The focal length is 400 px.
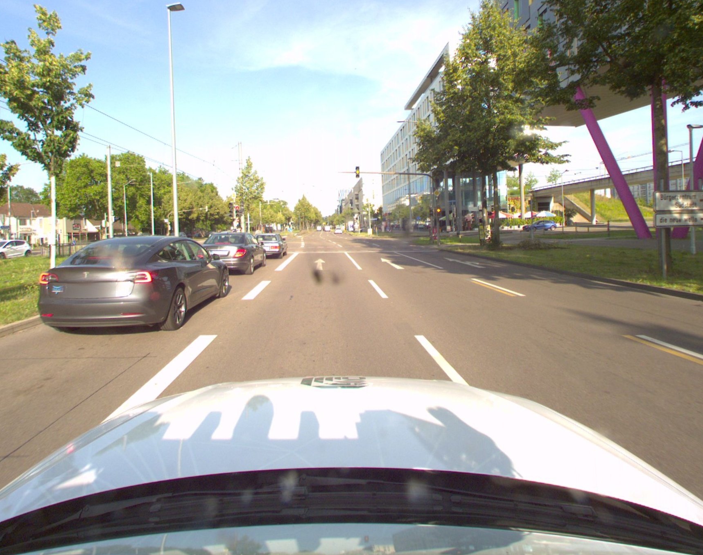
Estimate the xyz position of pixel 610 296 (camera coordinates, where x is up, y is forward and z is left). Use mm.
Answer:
(-341, 8943, -5493)

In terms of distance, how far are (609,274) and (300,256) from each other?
13831 mm

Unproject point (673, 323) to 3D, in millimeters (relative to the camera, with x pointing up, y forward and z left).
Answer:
(-646, 6496, -4874)

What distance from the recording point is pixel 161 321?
5.63 m

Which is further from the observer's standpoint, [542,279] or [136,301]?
[542,279]

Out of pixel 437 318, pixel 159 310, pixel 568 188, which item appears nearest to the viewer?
pixel 159 310

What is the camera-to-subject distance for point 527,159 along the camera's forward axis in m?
20.3

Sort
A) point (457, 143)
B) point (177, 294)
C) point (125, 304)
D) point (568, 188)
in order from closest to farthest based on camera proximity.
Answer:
point (125, 304), point (177, 294), point (457, 143), point (568, 188)

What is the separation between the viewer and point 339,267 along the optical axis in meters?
15.3

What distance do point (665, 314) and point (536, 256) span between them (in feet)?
34.8

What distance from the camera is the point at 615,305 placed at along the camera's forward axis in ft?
25.6

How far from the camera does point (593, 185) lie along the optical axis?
202ft

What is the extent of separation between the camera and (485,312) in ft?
24.0

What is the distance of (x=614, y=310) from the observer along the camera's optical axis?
7.41m

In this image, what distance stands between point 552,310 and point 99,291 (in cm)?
738

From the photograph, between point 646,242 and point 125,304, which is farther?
point 646,242

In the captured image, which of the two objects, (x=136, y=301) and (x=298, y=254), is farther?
(x=298, y=254)

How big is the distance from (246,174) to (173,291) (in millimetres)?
26567

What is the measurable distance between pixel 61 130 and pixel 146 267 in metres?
5.00

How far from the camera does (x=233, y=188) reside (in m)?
30.1

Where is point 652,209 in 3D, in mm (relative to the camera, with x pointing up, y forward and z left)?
(1651, 9863, -7184)

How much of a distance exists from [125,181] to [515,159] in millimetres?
62498

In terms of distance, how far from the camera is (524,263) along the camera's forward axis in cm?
1517
